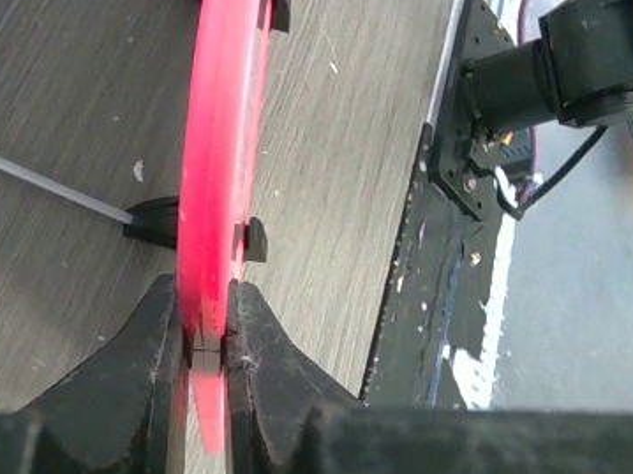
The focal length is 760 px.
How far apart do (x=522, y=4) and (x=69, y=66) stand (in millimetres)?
522

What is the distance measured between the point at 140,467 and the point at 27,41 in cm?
29.2

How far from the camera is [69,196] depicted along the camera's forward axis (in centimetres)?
32.4

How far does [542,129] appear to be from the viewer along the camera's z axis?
730 millimetres

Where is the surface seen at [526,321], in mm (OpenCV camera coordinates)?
(164, 66, 637)

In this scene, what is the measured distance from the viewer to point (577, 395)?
68.3 cm

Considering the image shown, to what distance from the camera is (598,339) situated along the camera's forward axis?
741 millimetres

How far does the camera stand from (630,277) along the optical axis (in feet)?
2.737

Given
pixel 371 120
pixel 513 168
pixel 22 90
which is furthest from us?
pixel 513 168

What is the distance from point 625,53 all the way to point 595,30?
0.082 ft

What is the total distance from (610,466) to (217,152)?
0.230 ft

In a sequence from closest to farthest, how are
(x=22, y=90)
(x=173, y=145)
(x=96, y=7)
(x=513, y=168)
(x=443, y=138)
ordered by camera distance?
(x=22, y=90), (x=96, y=7), (x=173, y=145), (x=443, y=138), (x=513, y=168)

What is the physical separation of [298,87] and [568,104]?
0.663 feet

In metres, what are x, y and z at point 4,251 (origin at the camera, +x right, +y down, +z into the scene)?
(-0.128, 0.006, 0.299)

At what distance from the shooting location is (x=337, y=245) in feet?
1.539

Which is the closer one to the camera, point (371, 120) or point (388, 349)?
point (388, 349)

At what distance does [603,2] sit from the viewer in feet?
1.710

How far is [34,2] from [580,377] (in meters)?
0.556

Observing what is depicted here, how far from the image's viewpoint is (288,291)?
42.8 cm

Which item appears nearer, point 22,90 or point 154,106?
point 22,90

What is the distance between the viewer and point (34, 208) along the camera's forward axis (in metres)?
0.312

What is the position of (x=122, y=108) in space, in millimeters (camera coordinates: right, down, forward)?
(-94, -62, 358)
